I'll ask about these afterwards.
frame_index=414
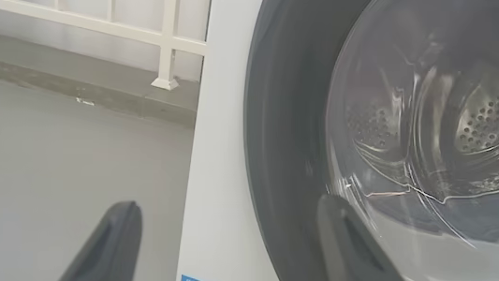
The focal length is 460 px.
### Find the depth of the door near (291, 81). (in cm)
46.8

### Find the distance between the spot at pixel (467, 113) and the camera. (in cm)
50.0

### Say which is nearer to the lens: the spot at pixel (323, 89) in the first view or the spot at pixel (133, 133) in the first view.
spot at pixel (323, 89) in the first view

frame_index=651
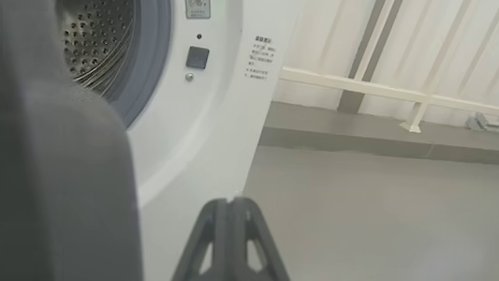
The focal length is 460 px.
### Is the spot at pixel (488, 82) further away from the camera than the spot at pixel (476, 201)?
Yes.

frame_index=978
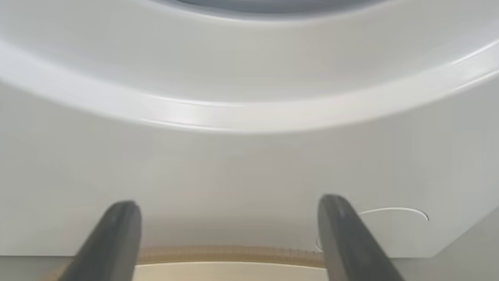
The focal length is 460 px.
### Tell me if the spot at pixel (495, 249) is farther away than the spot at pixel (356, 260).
Yes.

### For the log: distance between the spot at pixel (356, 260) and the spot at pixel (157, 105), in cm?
21.6

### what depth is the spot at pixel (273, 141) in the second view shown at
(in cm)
145.5

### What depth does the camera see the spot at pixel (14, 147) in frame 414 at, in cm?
108.4

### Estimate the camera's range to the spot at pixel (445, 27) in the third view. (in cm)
26.7

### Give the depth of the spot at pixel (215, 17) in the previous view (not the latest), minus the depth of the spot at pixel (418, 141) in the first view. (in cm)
-6.9

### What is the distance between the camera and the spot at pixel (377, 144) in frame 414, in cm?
52.4

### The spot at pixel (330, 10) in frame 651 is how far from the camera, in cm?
147.7

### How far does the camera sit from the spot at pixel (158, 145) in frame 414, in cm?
119.4

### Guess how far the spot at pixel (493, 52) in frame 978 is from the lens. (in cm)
27.7

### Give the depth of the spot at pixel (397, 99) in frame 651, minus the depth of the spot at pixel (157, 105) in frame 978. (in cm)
144.6

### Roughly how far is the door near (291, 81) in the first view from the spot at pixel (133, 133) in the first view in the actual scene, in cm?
84.4

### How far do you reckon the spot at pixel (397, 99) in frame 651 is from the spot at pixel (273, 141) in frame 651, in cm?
56.5

